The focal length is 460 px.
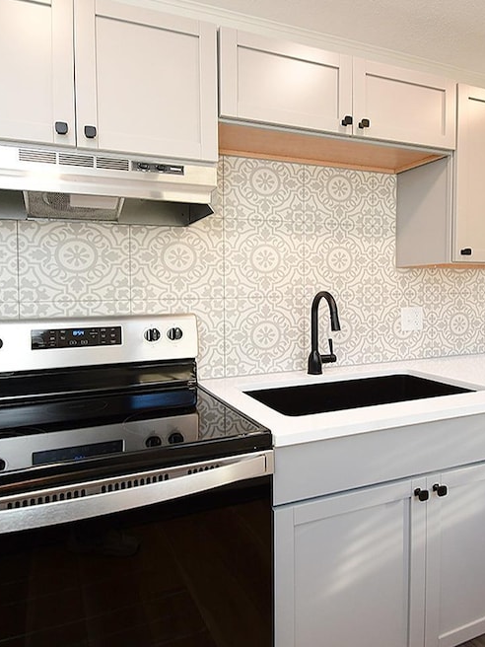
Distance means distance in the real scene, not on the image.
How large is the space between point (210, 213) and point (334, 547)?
1.11 meters

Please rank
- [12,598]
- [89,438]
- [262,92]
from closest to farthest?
[12,598]
[89,438]
[262,92]

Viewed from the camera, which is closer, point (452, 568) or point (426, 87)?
point (452, 568)

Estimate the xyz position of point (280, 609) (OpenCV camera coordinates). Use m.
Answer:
(0.10, 0.77, 1.27)

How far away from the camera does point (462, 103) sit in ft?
6.17

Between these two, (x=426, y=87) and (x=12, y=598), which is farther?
(x=426, y=87)

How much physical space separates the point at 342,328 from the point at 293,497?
3.29ft

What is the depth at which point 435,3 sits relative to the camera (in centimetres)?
176

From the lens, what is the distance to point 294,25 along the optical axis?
1.91m

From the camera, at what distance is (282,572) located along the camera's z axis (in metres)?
1.26

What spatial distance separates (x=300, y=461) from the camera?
1268 millimetres

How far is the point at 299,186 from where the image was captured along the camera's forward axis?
1983 mm

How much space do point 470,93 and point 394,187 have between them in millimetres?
480

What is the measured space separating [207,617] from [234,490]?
32 cm

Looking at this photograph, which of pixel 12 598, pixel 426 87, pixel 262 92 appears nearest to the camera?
pixel 12 598

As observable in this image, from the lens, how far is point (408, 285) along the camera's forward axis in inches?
89.4

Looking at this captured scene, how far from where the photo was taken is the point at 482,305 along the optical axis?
97.4 inches

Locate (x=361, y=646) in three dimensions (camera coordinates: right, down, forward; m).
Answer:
(0.35, 0.95, 1.40)

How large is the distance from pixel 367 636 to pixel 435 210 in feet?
5.26

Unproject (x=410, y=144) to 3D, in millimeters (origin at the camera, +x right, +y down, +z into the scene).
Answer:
(657, -700, 1802)

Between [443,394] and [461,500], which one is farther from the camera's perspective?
[443,394]

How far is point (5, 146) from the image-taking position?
4.04ft

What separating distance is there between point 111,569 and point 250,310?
1.12 m
